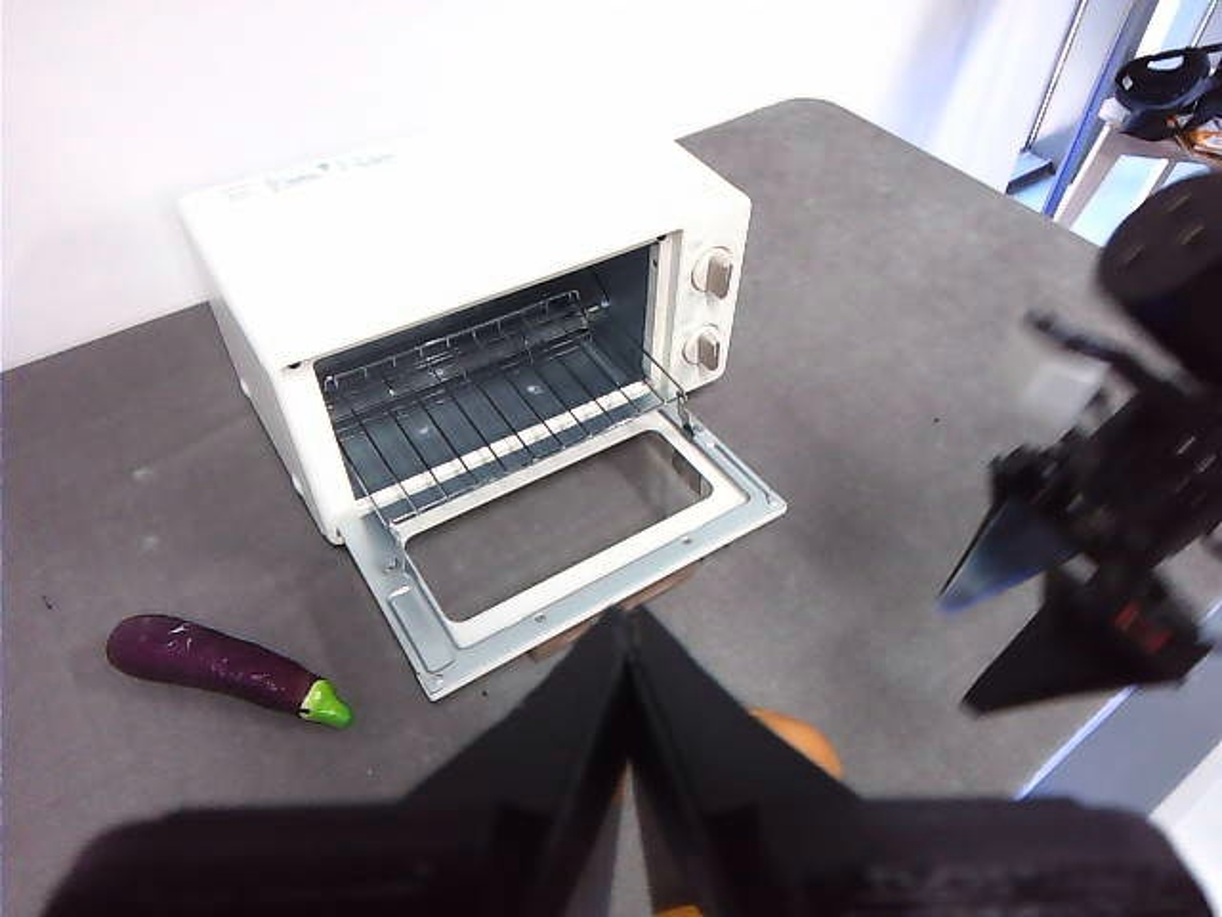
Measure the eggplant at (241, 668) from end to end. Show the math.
Actual span ≈ 15.4 cm
Edge pixels: (109, 635), (335, 692)
Apparent span = √((335 − 109)² + (692 − 635)²) = 233 px
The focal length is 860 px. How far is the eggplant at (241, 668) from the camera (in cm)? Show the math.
Depth = focal length × actual span / apparent span = 860 × 15.4 / 233 = 56.8 cm
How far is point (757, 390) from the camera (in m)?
0.788
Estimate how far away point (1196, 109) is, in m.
1.747
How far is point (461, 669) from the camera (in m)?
0.540
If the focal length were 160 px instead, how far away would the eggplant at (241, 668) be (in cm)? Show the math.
Depth = focal length × actual span / apparent span = 160 × 15.4 / 233 = 10.6 cm
